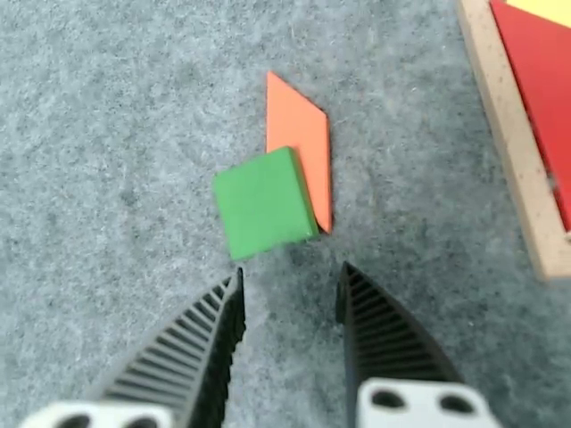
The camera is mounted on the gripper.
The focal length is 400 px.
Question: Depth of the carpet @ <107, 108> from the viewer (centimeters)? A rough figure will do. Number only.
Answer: 20

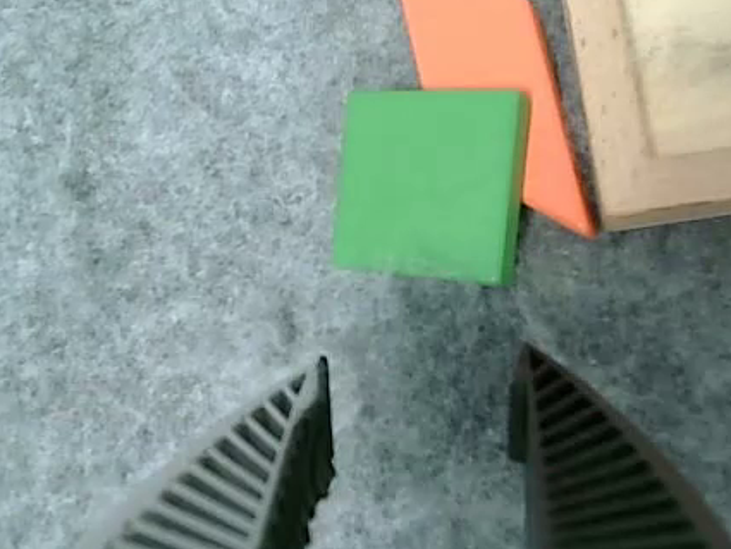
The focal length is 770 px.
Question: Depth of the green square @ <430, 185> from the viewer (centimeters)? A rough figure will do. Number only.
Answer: 14

